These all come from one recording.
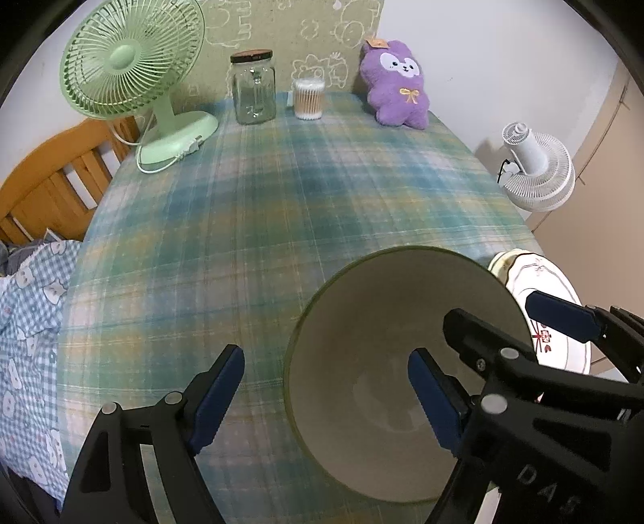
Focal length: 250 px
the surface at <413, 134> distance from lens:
39.8 centimetres
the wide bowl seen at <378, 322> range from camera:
14.1 centimetres
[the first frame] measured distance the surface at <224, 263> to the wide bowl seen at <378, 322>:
16.4 centimetres
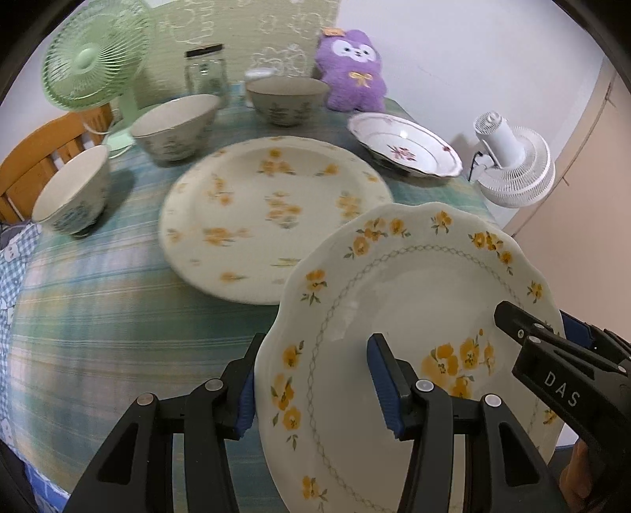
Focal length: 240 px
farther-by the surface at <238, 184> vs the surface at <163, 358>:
8.1 centimetres
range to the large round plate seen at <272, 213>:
21.8 centimetres
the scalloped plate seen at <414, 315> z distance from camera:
13.4 centimetres
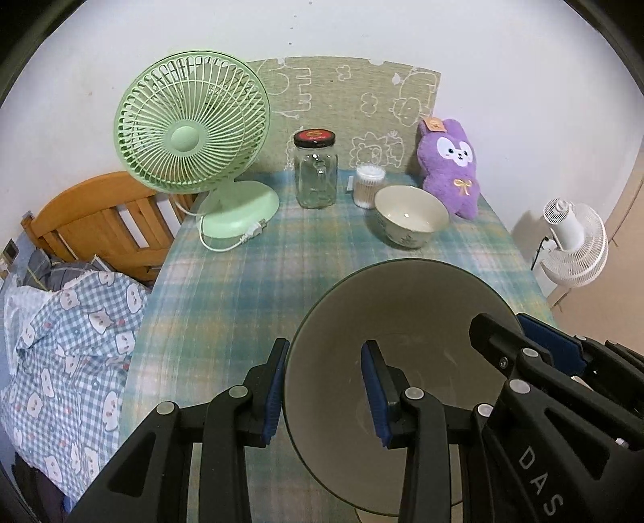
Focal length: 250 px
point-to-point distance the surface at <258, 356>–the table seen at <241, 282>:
12.1 centimetres
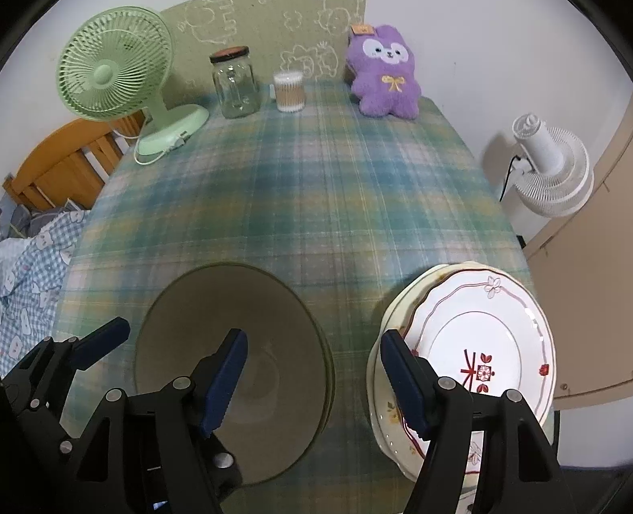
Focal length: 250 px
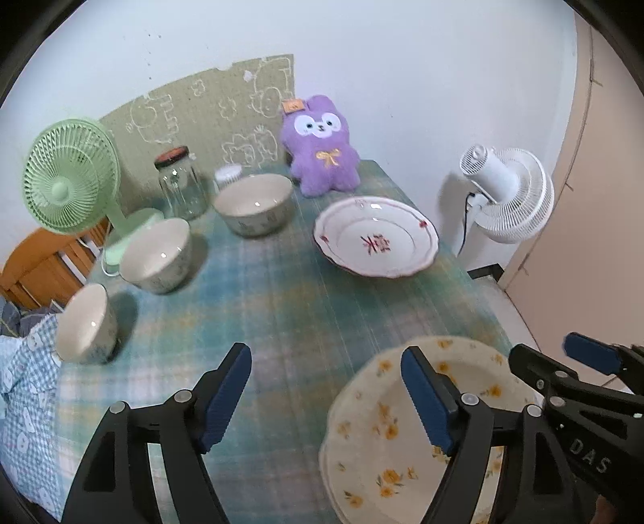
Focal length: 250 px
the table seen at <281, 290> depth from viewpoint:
31.5 centimetres
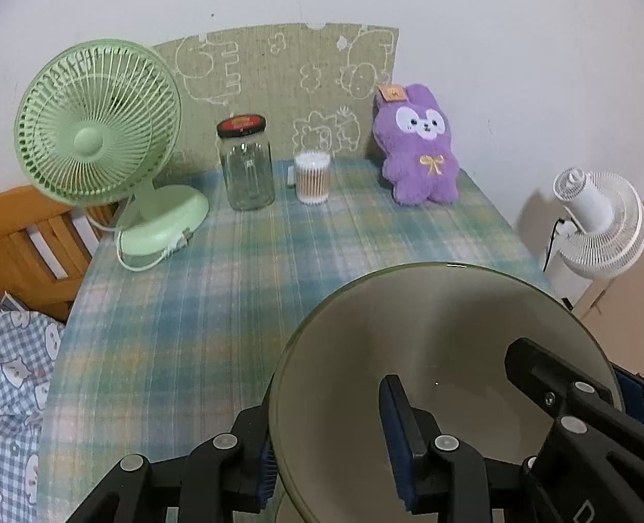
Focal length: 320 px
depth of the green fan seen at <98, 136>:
25.7 centimetres
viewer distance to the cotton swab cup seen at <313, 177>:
46.7 centimetres
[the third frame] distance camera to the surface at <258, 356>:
28.6 centimetres
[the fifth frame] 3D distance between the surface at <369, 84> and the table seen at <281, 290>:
48.7 centimetres
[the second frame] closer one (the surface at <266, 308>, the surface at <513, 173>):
the surface at <266, 308>
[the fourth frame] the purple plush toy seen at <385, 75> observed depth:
34.5 centimetres
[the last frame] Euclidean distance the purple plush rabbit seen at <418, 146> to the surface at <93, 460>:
60.1 centimetres
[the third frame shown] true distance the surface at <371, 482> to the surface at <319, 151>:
41.7 centimetres
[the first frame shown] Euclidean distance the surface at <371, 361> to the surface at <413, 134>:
44.4 centimetres
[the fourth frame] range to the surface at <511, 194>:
77.4 centimetres
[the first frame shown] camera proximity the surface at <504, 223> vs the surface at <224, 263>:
the surface at <224, 263>
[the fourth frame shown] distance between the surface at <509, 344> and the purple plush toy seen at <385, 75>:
44.8 centimetres
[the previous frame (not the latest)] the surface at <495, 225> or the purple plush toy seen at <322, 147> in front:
the purple plush toy seen at <322, 147>
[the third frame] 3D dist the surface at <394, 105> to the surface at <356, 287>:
48.3 centimetres
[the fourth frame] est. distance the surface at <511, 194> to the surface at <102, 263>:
126.6 centimetres
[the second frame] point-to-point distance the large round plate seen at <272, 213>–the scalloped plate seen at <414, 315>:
15.3 centimetres
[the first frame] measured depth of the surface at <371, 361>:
14.6 centimetres
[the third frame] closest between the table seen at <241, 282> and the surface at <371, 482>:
the surface at <371, 482>
